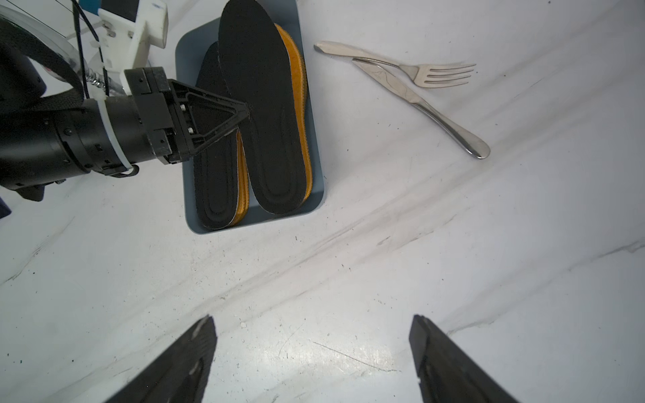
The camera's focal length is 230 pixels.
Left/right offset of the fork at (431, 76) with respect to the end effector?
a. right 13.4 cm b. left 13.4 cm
a
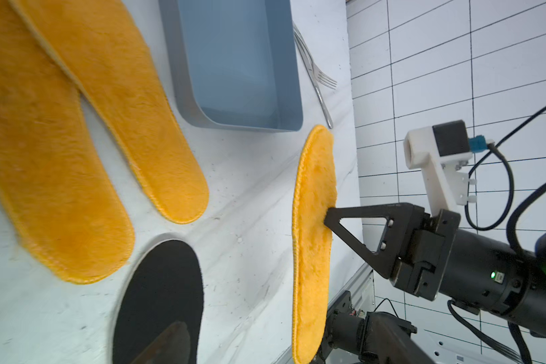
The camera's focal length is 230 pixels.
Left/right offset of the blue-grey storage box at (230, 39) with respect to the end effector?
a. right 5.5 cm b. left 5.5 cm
b
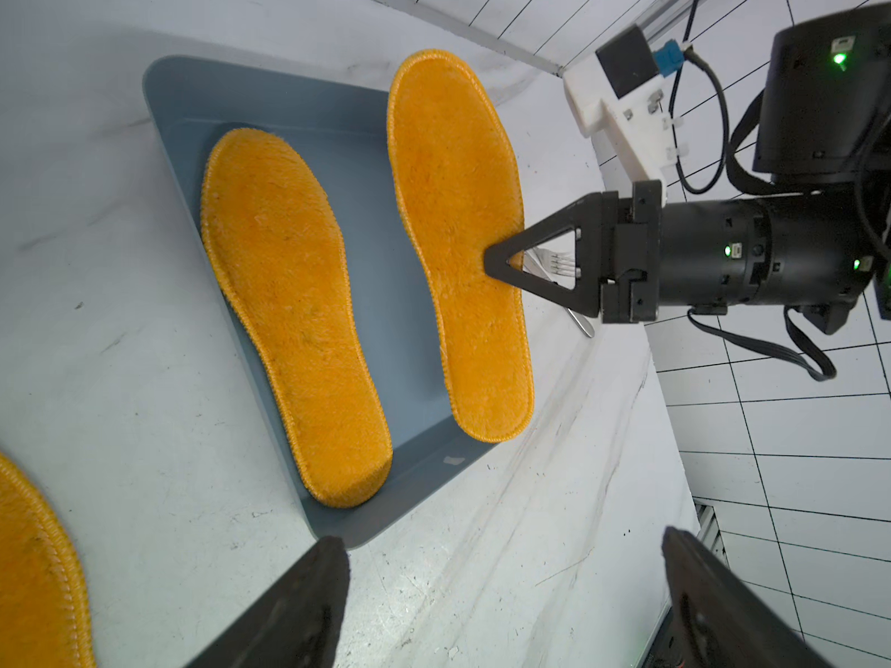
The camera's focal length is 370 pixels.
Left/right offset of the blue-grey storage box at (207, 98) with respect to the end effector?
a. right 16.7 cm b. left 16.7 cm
b
